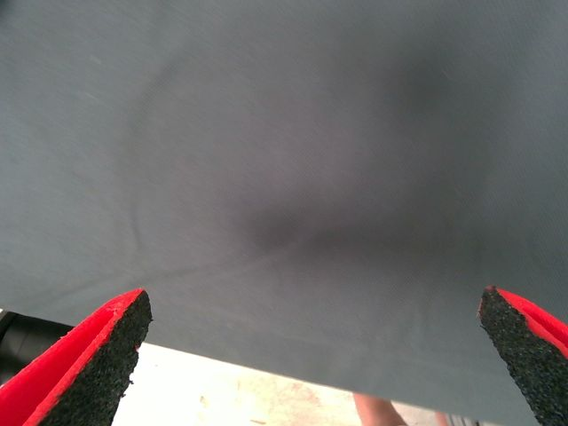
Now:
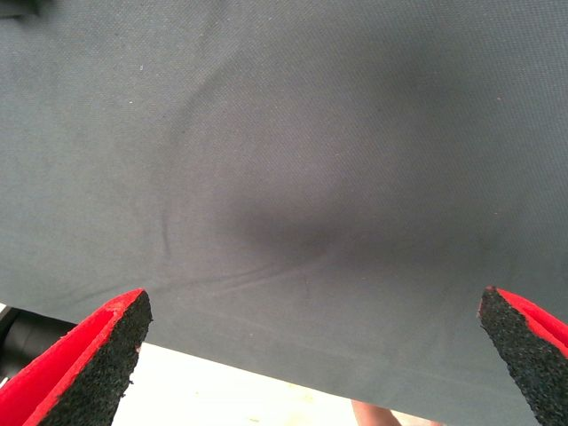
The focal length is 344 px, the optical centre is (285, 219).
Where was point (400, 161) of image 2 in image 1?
[359, 143]
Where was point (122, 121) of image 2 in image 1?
[83, 114]
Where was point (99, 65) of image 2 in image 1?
[55, 59]
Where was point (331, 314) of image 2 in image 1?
[306, 302]
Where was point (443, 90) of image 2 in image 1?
[393, 70]
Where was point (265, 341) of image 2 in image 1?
[244, 331]
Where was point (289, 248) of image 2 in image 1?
[258, 236]
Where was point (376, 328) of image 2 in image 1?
[352, 314]
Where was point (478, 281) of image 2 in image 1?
[448, 262]
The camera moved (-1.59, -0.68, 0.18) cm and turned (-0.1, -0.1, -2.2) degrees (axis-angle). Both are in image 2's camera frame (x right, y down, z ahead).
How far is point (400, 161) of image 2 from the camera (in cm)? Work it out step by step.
In image 1: (359, 143)
Lens distortion: small
With the camera's turn undone = (359, 143) rotated by (0.1, 0.1, 2.2) degrees = (363, 145)
Disparity in x = 363 - 400 = -37 px
Pixels from centre = 363 - 285 = 78 px
Depth = (focal length · move right - pixels from centre · move ahead) / disparity = (344 · (-1.59) - 78 · 0.18) / (-37) = (-546.96 - 14.04) / (-37) = -561 / (-37) = 15.2 cm
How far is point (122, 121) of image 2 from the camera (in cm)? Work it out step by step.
In image 1: (83, 114)
Lens distortion: small
With the camera's turn undone = (83, 114) rotated by (0.1, 0.1, 2.2) degrees = (88, 106)
Disparity in x = 88 - 122 = -34 px
Pixels from centre = 88 - 285 = -197 px
Depth = (focal length · move right - pixels from centre · move ahead) / disparity = (344 · (-1.59) - (-197) · 0.18) / (-34) = (-546.96 - (-35.46)) / (-34) = -511.5 / (-34) = 15.0 cm
